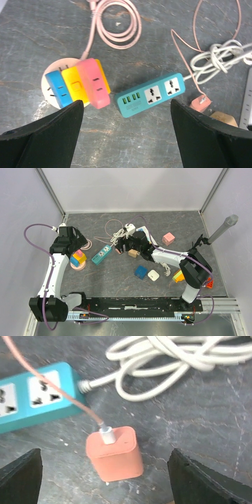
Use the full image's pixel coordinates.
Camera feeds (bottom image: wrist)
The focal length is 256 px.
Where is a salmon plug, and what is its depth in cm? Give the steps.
Location: (114, 453)
Endpoints: (90, 459), (138, 450)
Span in pixels = √((138 - 90)² + (459 - 450)²) = 49 px
True span ≈ 4.2 cm
Distance from the camera = focal length × true span / span in pixels = 256 × 4.2 / 49 = 21.9 cm
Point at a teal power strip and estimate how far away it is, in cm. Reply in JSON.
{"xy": [9, 400], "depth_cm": 26.6}
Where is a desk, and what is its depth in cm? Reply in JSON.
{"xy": [243, 430], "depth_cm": 24.1}
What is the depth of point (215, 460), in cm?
24.1
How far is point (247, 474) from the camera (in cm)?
23.3
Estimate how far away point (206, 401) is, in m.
0.253
